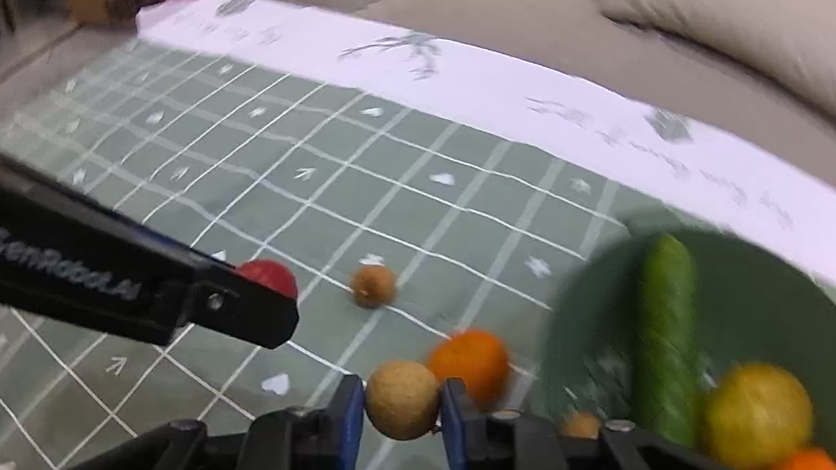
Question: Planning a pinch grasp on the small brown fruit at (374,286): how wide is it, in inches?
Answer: Around 1.1 inches.

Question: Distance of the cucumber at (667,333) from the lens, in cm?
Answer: Around 22.4 centimeters.

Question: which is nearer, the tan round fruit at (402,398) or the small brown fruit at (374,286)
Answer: The tan round fruit.

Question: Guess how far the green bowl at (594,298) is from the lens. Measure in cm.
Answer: Around 24.9 centimeters.

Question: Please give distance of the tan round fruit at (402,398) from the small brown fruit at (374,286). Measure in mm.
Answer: Around 176 millimeters.

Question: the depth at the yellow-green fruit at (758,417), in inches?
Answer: Around 7.9 inches.

